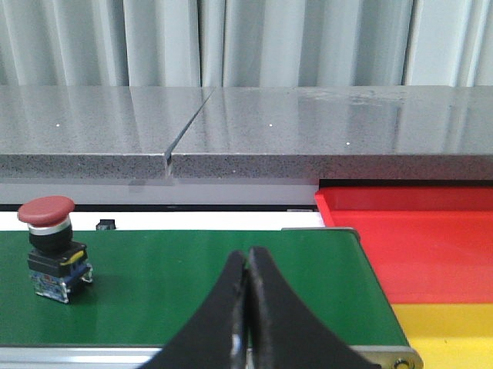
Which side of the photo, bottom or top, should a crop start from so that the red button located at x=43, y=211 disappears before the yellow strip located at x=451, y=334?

Top.

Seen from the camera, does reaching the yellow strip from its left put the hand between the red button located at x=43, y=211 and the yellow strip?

Yes.

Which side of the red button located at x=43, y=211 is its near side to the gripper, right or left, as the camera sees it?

Right.

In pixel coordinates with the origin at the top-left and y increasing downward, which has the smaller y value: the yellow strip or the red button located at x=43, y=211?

The red button.

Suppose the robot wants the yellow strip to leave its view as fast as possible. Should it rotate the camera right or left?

Left.

